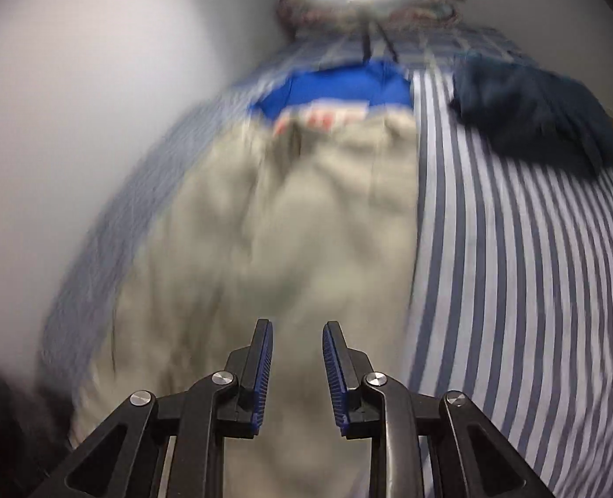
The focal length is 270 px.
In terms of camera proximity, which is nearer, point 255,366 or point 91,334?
point 255,366

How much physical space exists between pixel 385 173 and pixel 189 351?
258mm

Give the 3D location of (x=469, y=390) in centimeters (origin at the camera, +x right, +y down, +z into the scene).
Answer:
(12.7, 10.7, 15.9)

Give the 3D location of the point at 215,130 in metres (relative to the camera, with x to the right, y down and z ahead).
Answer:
(-0.186, -0.248, 0.503)

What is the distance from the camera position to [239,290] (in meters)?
0.237

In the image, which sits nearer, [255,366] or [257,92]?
[255,366]

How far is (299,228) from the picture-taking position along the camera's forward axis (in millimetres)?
251

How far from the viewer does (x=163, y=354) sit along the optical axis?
0.227 metres

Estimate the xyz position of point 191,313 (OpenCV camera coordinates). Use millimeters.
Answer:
(-111, 62, 239)

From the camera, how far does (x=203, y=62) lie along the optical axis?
1.959 feet

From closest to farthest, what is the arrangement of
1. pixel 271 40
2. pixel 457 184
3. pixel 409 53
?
pixel 457 184, pixel 409 53, pixel 271 40

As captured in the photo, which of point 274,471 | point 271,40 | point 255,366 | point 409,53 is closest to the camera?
point 255,366

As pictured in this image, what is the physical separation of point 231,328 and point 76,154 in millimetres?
483

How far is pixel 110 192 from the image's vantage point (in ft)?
1.475

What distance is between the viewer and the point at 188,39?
0.527m

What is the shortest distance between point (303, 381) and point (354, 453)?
0.221 feet

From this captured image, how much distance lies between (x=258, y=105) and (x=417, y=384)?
1.556 feet

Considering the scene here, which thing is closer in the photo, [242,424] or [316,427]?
[242,424]

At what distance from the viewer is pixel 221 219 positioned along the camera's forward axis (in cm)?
27.6

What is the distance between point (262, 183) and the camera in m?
0.286

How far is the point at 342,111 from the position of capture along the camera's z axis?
37.5 cm

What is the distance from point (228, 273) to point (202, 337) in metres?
0.065

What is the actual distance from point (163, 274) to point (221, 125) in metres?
0.379
